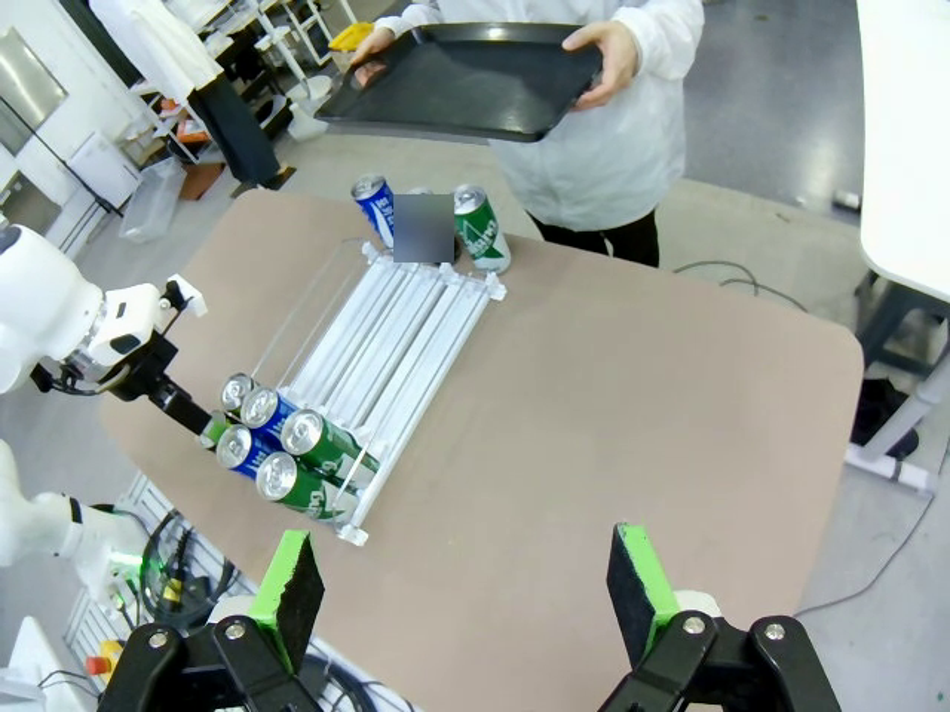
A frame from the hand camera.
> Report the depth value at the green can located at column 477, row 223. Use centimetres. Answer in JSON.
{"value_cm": 64.6}
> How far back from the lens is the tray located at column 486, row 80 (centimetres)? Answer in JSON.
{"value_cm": 62.5}
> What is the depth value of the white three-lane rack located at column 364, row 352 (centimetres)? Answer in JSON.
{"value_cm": 73.7}
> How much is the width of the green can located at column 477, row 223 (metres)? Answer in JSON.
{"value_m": 0.050}
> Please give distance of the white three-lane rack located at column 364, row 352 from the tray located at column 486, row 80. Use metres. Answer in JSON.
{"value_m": 0.400}
